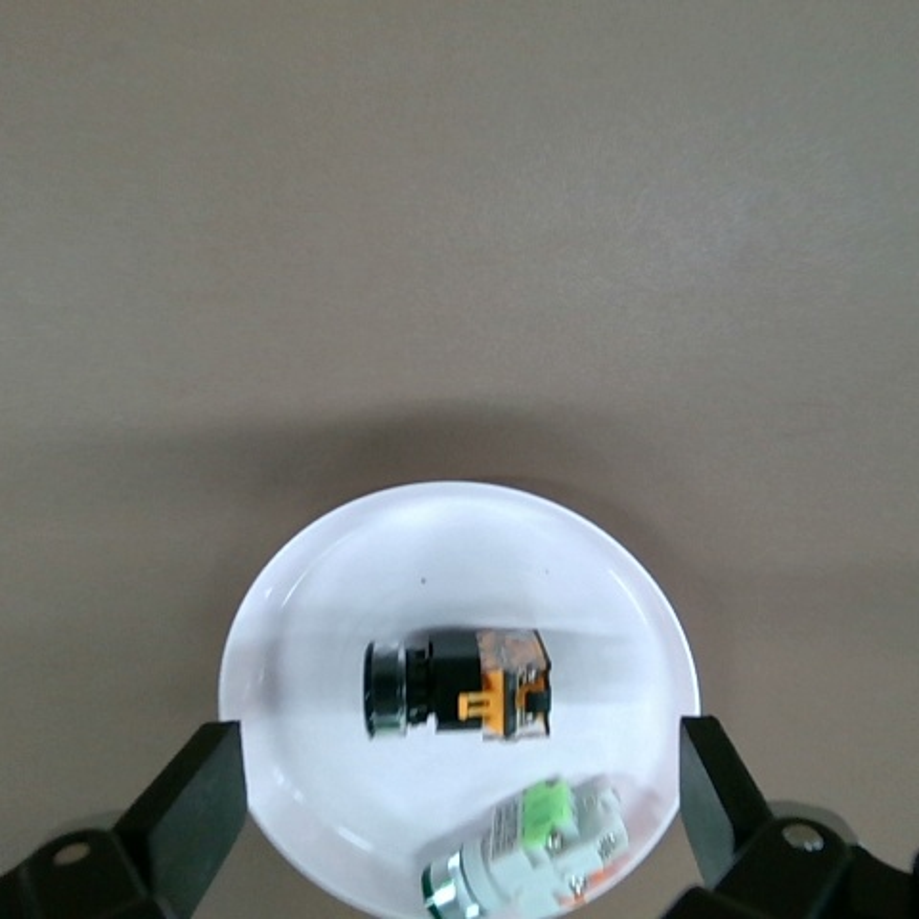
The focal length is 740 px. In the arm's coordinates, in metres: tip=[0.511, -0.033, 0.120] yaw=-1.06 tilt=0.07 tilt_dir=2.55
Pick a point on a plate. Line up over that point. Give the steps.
Plate: at (305, 630)
Going straight down, the gripper lands at: (499, 567)
Offset right in the image ~ -0.078 m
Offset up in the image ~ -0.027 m
Image right, in the arm's axes = (cos(yaw), sin(yaw)) = (cos(-1.06), sin(-1.06)) = (0.489, -0.872)
Image up, in the arm's axes = (-sin(yaw), cos(yaw)) = (0.872, 0.489)
Move = offset right * image right + offset up * image up = -0.078 * (0.489, -0.872) + (-0.027) * (0.872, 0.489) = (-0.062, 0.055) m
Goal = tip + move = (0.511, -0.033) + (-0.062, 0.055) = (0.449, 0.022) m
Length of the move = sqrt((-0.062)**2 + 0.055**2) = 0.083 m
Lined up to begin with (within 0.02 m)? 0.083 >= 0.02, so no
